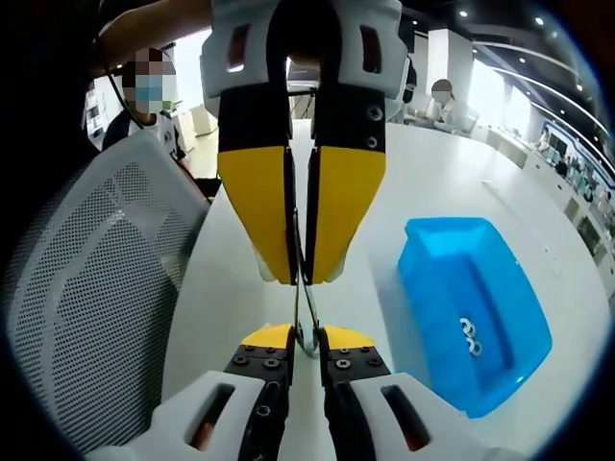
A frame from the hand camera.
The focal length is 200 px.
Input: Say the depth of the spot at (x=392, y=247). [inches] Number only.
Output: 8.3
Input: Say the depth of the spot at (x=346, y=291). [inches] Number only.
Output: 6.8
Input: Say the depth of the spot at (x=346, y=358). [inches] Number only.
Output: 2.8
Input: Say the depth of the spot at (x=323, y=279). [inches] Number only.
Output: 2.8
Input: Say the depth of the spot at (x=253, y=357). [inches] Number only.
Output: 2.7
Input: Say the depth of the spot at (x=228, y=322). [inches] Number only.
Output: 6.0
